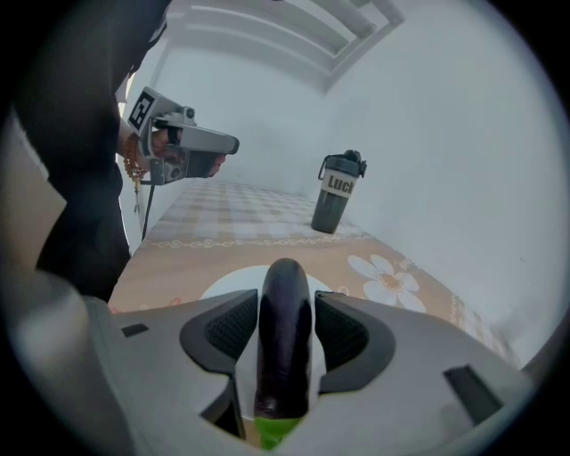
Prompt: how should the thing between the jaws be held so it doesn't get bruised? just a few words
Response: gently, with a light squeeze

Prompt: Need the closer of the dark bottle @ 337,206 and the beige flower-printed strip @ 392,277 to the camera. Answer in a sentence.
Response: Measured from the camera, the closer of the dark bottle @ 337,206 and the beige flower-printed strip @ 392,277 is the beige flower-printed strip.

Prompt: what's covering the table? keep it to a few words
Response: a checked and flower-printed tablecloth

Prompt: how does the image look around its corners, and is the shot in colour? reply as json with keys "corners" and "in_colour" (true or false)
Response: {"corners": "black", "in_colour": true}

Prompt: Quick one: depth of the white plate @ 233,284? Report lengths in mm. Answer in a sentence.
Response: By my estimate, the white plate @ 233,284 is 142 millimeters from the camera.

